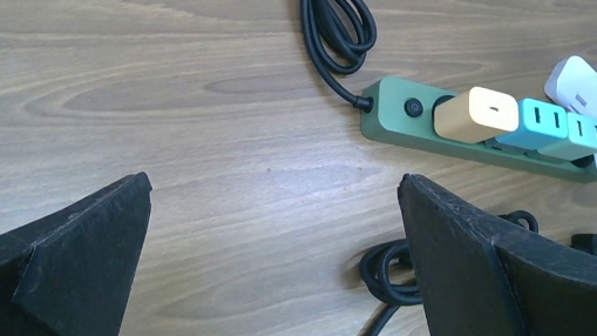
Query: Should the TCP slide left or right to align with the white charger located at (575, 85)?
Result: Right
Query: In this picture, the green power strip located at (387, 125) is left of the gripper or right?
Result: Right
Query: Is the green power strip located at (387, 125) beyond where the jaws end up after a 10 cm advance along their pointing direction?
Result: Yes
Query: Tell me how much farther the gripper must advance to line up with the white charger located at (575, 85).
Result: 23.0 cm
